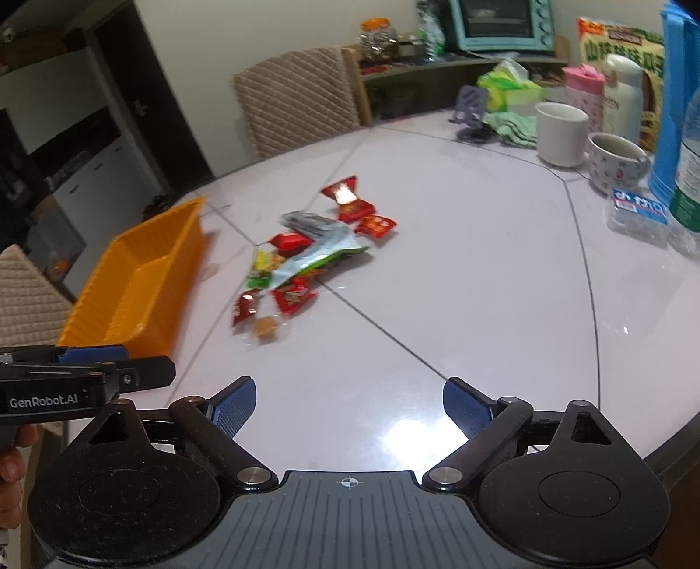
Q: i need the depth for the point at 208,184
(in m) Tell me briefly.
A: The estimated depth of the point at 208,184 from the camera is 0.670m.
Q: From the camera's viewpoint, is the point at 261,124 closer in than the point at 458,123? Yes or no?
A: no
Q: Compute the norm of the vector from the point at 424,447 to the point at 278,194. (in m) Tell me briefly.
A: The point at 424,447 and the point at 278,194 are 0.452m apart.
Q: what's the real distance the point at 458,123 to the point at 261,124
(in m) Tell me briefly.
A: The point at 458,123 and the point at 261,124 sit about 0.889m from each other.
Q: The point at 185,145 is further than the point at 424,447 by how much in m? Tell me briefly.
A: The difference in camera distance, the point at 185,145 minus the point at 424,447, is 2.345m.
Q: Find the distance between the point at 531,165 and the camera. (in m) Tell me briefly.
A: In camera coordinates, the point at 531,165 has a depth of 0.409m.
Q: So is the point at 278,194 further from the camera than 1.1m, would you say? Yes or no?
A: no
